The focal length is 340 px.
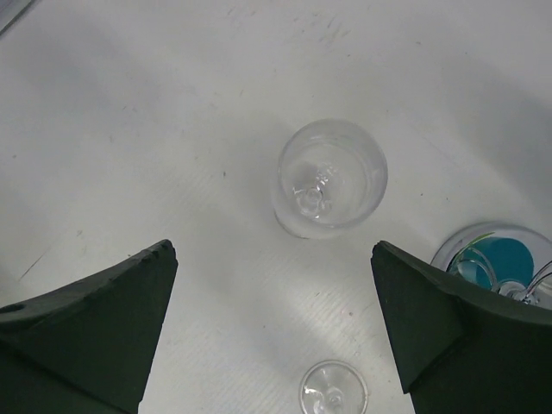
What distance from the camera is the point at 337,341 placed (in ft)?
1.111

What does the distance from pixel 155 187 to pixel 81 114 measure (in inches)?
4.63

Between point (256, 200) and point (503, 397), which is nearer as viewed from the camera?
point (503, 397)

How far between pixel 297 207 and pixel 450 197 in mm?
245

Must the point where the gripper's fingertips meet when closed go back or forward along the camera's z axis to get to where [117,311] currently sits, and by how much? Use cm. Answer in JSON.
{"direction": "back", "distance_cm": 5.4}

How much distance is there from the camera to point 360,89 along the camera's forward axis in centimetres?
36.3

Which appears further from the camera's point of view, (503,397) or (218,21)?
(218,21)

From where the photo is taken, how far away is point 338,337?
1.112 ft

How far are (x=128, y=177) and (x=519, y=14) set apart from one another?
18.36 inches

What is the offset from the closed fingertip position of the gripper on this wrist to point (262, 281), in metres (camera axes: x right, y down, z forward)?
(-0.014, 0.057, 0.195)

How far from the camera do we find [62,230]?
13.83 inches

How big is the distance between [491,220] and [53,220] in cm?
46.2

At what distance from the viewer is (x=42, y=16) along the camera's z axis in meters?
0.375

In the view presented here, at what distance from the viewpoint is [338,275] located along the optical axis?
0.345 m

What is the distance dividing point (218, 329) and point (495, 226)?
0.983 ft

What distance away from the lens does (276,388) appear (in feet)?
1.099

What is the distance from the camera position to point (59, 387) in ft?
0.235

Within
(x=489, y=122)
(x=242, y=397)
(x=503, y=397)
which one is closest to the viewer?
(x=503, y=397)

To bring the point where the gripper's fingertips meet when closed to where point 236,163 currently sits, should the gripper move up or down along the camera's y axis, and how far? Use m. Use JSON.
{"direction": "up", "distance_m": 0.066}

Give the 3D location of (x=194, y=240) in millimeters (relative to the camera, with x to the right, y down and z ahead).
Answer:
(-86, 32, 349)

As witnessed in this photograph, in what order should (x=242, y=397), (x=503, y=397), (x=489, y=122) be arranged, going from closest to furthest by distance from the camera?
(x=503, y=397) → (x=242, y=397) → (x=489, y=122)

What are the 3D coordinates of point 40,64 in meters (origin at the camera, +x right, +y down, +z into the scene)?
(-0.263, -0.161, 0.369)

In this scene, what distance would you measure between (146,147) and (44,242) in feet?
0.481

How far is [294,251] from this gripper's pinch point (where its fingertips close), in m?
0.201

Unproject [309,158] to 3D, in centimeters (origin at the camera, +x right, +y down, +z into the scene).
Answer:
(1.7, -2.7, 17.9)

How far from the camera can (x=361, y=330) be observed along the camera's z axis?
1.114 feet

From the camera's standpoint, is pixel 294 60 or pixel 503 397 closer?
pixel 503 397
